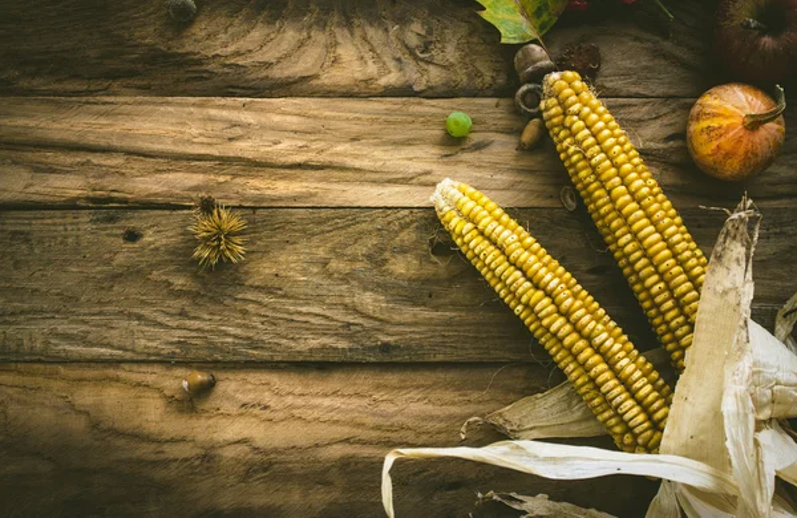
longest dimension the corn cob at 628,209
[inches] ~6.6 inches
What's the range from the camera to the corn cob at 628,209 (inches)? ~19.7 inches
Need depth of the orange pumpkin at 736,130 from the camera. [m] ~0.517 meters
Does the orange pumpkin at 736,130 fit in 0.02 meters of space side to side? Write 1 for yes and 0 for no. 0
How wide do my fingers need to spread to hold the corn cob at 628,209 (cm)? ~4.1 centimeters
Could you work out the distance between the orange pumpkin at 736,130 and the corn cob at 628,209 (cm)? ~8.1 centimeters
